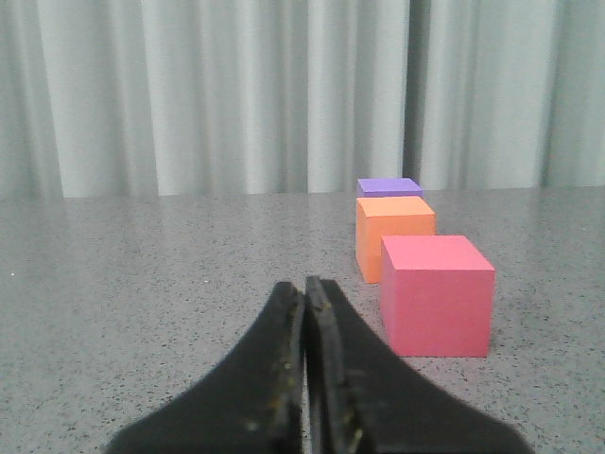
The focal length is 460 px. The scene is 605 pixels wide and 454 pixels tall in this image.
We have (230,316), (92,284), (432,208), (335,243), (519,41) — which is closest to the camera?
(230,316)

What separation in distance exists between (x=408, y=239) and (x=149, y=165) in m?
0.529

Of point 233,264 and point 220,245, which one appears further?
point 220,245

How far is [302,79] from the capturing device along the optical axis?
705mm

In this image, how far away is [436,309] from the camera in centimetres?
29.0

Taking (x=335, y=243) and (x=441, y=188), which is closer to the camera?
(x=335, y=243)

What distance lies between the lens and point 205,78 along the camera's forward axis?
713mm

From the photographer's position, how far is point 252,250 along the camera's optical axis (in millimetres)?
487

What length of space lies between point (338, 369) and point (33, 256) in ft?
1.647

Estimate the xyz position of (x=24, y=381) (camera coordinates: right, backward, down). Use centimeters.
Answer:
(-17.0, -28.4, 10.7)

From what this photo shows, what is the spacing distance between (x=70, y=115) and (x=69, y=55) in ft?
0.281

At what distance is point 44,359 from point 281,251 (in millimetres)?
236

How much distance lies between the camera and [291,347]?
0.088 m

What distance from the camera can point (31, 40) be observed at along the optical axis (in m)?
0.679

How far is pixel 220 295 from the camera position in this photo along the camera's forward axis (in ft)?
1.274

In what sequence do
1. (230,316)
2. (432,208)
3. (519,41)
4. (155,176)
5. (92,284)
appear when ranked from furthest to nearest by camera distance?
(155,176) → (519,41) → (432,208) → (92,284) → (230,316)

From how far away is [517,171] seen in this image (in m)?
0.724

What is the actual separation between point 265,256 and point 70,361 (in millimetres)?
206

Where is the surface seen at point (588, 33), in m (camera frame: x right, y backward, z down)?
(0.417, -0.682, -0.252)

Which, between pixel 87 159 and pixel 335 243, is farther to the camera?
pixel 87 159

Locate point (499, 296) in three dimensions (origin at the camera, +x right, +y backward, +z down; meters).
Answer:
(0.159, -0.378, 0.073)

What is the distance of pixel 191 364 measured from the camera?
296 millimetres

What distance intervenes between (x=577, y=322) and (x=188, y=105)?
22.73 inches
